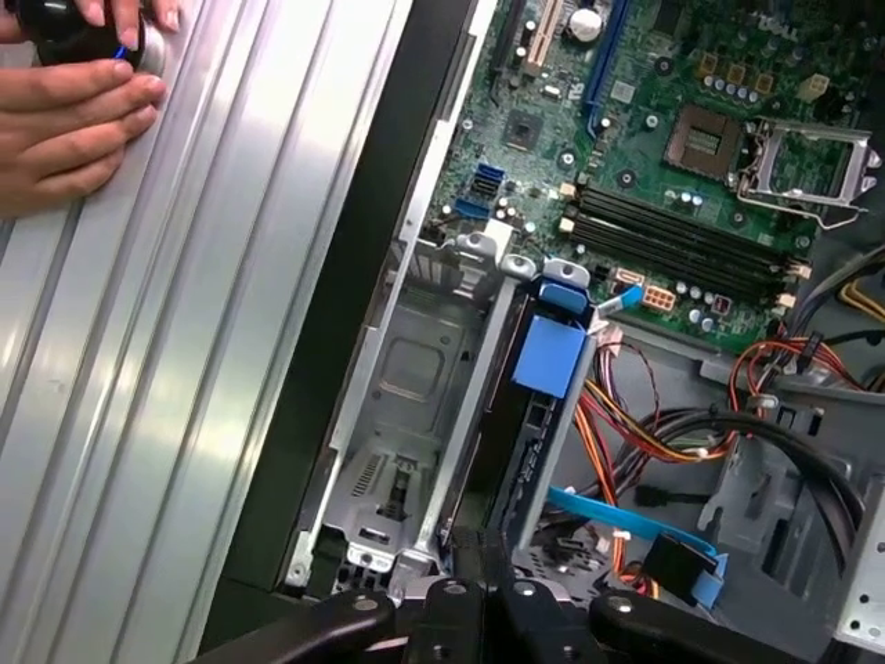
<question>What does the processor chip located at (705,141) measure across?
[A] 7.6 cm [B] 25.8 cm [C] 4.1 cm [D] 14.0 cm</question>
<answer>C</answer>
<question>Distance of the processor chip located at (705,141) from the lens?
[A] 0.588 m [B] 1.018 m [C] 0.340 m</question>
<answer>C</answer>
